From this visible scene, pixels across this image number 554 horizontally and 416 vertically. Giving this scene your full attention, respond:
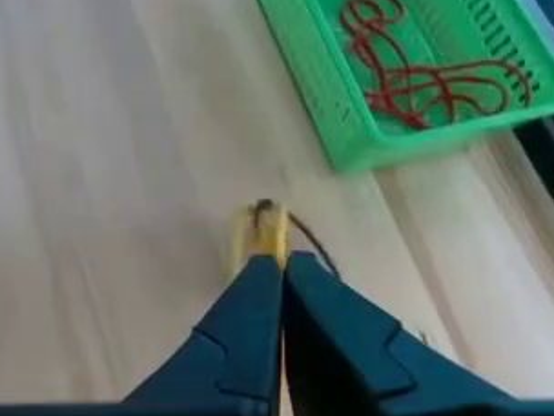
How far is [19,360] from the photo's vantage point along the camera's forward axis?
21.1 cm

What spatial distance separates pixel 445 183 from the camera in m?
0.305

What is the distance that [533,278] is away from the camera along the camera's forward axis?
0.297 m

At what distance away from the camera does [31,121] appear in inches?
9.80

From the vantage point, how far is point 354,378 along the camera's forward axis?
6.5 cm

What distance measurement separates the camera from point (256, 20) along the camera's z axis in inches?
12.23

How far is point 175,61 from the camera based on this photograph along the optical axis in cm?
28.4

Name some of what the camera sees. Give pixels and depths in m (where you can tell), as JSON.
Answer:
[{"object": "yellowish rubber band", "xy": [265, 230]}, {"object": "green basket", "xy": [410, 15], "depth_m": 0.341}]

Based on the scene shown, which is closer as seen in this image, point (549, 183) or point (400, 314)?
point (400, 314)

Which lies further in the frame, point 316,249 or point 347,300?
point 316,249

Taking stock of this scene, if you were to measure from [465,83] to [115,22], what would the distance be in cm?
18.3

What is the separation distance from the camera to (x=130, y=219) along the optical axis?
0.806 ft

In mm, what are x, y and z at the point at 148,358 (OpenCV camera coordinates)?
(-49, 57, 226)

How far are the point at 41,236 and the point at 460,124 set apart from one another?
17.4 cm

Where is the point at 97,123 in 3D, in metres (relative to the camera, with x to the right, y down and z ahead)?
(-0.081, -0.038, 0.258)

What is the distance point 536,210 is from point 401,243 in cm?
8.4

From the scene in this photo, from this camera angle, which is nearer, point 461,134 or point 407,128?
point 461,134

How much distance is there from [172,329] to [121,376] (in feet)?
0.086
